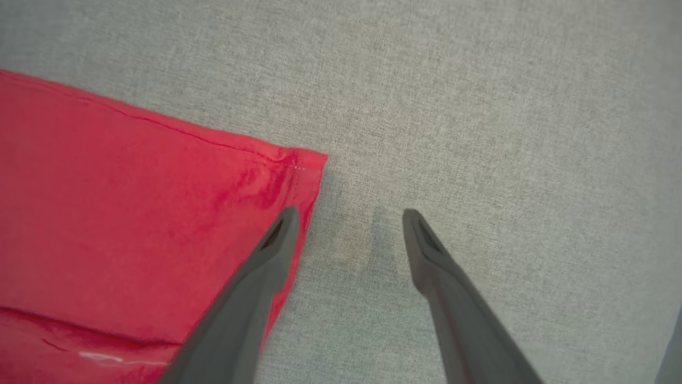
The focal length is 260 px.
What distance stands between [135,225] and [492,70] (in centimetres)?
23.1

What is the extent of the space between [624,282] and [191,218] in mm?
288

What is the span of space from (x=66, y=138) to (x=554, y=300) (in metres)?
0.314

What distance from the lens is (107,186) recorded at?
14.4cm

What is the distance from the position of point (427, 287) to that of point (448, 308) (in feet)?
0.043

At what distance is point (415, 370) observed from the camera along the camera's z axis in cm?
16.4

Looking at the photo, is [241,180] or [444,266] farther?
[241,180]

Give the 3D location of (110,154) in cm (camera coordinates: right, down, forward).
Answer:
(-12.8, -2.1, 14.3)

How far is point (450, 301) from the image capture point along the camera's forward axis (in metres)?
0.068

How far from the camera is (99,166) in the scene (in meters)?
0.143

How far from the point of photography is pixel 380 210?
155 millimetres

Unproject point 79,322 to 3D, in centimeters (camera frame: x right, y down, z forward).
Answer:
(-15.4, 7.7, 14.7)

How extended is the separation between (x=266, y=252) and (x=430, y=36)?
0.156 metres

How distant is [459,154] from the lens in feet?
0.517

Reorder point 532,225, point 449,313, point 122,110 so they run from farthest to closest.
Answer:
point 532,225 → point 122,110 → point 449,313

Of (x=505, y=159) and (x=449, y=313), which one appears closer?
(x=449, y=313)

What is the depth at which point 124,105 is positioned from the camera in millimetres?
143

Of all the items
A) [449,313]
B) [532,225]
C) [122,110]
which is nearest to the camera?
[449,313]

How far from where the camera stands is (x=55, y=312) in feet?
0.482

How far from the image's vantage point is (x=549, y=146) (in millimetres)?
162

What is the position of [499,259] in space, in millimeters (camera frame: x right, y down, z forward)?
(101, 42, 162)
